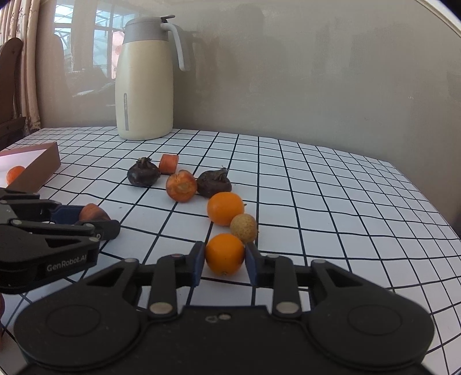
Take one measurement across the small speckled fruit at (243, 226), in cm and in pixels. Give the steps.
Physical span ≈ 2.7 cm
Endpoints: (233, 218), (256, 236)
Apparent span = √((256 − 233)² + (236 − 218)²) = 29 px
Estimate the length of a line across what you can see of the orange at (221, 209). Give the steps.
Physical span ≈ 3.6 cm
Endpoints: (210, 219), (238, 195)
Apparent span = √((238 − 210)² + (219 − 195)²) = 37 px
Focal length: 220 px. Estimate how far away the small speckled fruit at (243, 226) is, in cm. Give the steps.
Distance from the camera = focal length × physical span / apparent span = 220 × 2.7 / 29 = 20.5 cm
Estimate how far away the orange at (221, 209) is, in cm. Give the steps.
Distance from the camera = focal length × physical span / apparent span = 220 × 3.6 / 37 = 21.4 cm
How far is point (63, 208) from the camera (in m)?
0.155
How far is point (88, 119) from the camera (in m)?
0.555
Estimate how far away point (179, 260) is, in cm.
9.8
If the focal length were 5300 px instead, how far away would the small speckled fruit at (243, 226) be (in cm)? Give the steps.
Distance from the camera = focal length × physical span / apparent span = 5300 × 2.7 / 29 = 493.4 cm
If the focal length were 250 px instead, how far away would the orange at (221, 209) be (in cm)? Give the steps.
Distance from the camera = focal length × physical span / apparent span = 250 × 3.6 / 37 = 24.3 cm
